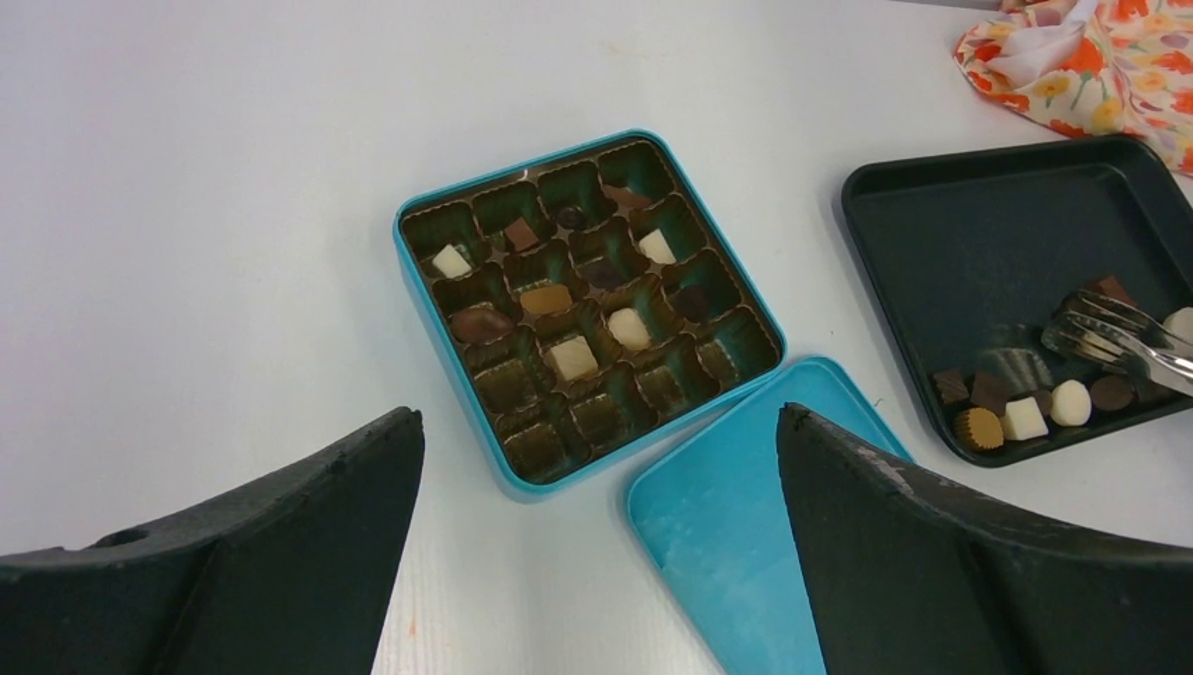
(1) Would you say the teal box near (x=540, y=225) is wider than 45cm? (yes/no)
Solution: no
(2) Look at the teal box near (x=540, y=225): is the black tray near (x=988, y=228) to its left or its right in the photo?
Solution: right
